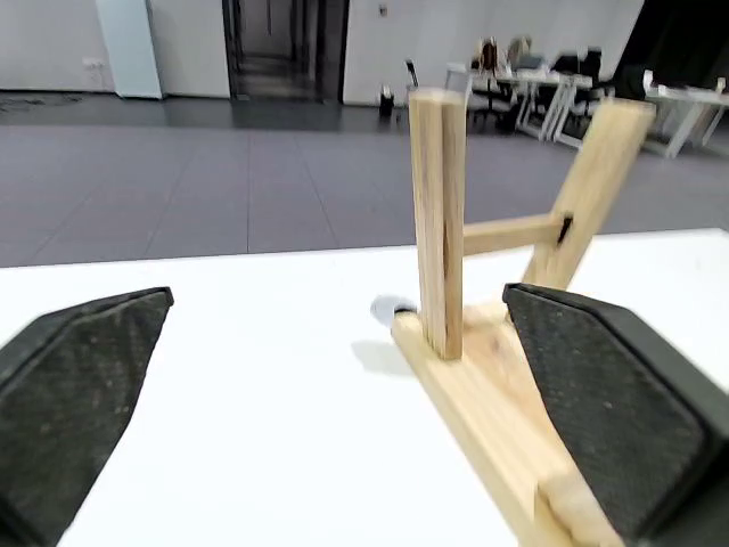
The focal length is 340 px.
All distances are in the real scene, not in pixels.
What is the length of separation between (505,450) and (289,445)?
0.504 feet

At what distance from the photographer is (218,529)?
212mm

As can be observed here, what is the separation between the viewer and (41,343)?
0.059 m

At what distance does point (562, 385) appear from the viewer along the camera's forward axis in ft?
0.244

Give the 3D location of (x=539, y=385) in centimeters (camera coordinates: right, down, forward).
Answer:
(4.4, 2.4, 8.4)

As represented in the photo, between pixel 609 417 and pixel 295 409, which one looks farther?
pixel 295 409

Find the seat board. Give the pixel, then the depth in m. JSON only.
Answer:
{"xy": [484, 409], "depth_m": 0.265}

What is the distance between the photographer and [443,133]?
215mm

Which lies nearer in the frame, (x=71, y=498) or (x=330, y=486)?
(x=71, y=498)

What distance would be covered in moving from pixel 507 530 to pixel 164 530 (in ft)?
0.698

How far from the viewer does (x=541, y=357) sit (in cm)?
8.1

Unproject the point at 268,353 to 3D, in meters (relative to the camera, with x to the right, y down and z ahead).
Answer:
(-0.087, 0.064, 0.326)

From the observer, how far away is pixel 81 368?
0.066m

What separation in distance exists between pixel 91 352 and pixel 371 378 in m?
0.260

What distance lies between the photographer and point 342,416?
0.278 meters

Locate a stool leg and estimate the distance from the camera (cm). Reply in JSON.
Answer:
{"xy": [439, 217], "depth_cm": 24.1}

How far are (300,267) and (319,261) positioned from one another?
0.029m

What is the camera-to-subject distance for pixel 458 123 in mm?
214

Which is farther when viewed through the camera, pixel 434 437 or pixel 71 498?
pixel 434 437
